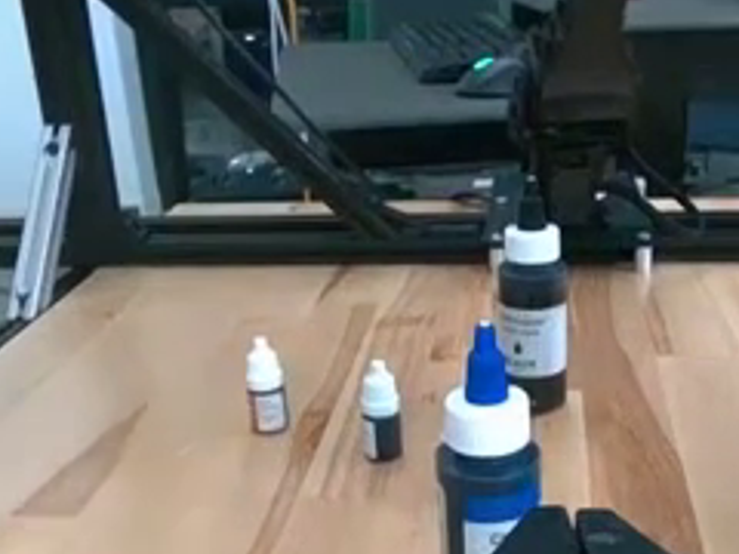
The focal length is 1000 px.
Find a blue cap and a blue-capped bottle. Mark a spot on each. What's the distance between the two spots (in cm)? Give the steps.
Blue cap: at (484, 386), depth ≈ 31.3 cm
Blue-capped bottle: at (484, 460), depth ≈ 31.4 cm
Offset in the image plane ≈ 2.3 cm
Depth offset = 31.4 − 31.3 = 0.1 cm
Total distance = √(offset in the image plane² + depth offset²) = √(2.3² + 0.1²) = 2.3 cm
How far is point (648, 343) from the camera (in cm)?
60.9
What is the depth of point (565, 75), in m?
0.661
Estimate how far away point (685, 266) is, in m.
0.735
